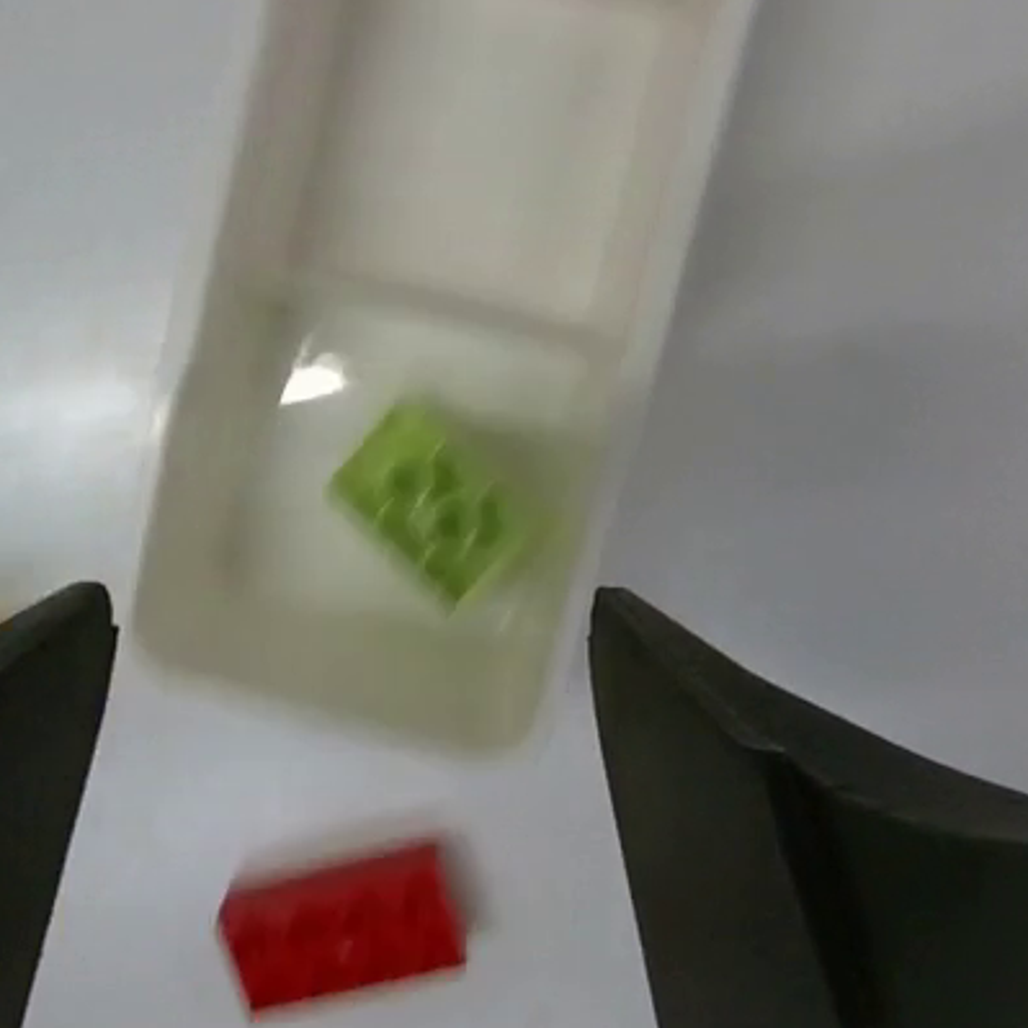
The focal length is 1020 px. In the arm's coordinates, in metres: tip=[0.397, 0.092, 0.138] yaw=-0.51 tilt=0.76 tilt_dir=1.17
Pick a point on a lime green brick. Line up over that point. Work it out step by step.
Lime green brick: at (423, 493)
Where the gripper would land: (405, 512)
Gap right in the picture ~ 0.004 m
Gap up in the picture ~ 0.005 m
Picture right, in the arm's axes = (cos(yaw), sin(yaw)) = (cos(-0.51), sin(-0.51)) = (0.873, -0.488)
Picture up, in the arm's axes = (-sin(yaw), cos(yaw)) = (0.488, 0.873)
Move = gap right * picture right + gap up * picture up = 0.004 * (0.873, -0.488) + 0.005 * (0.488, 0.873) = (0.006, 0.002) m
New position = tip + move = (0.397, 0.092) + (0.006, 0.002) = (0.403, 0.094) m
Distance to move = sqrt(0.006**2 + 0.002**2) = 0.006 m
Already lined up (within 0.02 m)? 0.006 < 0.02, so yes
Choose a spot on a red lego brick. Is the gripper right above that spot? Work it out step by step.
Red lego brick: at (367, 923)
Where the gripper would land: (405, 512)
Gap right in the picture ~ -0.010 m
Gap up in the picture ~ -0.115 m
Picture right, in the arm's axes = (cos(yaw), sin(yaw)) = (cos(-0.51), sin(-0.51)) = (0.873, -0.488)
Picture up, in the arm's axes = (-sin(yaw), cos(yaw)) = (0.488, 0.873)
Move = gap right * picture right + gap up * picture up = -0.010 * (0.873, -0.488) + (-0.115) * (0.488, 0.873) = (-0.065, -0.096) m
New position = tip + move = (0.397, 0.092) + (-0.065, -0.096) = (0.332, -0.004) m
Distance to move = sqrt((-0.065)**2 + (-0.096)**2) = 0.116 m
Lined up (within 0.02 m)? 0.116 >= 0.02, so no
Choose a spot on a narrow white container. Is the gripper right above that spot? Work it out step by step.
Narrow white container: at (498, 73)
Where the gripper would land: (405, 512)
Gap right in the picture ~ 0.022 m
Gap up in the picture ~ 0.108 m
Picture right, in the arm's axes = (cos(yaw), sin(yaw)) = (cos(-0.51), sin(-0.51)) = (0.873, -0.488)
Picture up, in the arm's axes = (-sin(yaw), cos(yaw)) = (0.488, 0.873)
Move = gap right * picture right + gap up * picture up = 0.022 * (0.873, -0.488) + 0.108 * (0.488, 0.873) = (0.072, 0.084) m
New position = tip + move = (0.397, 0.092) + (0.072, 0.084) = (0.469, 0.176) m
Distance to move = sqrt(0.072**2 + 0.084**2) = 0.111 m
Lined up (within 0.02 m)? 0.111 >= 0.02, so no
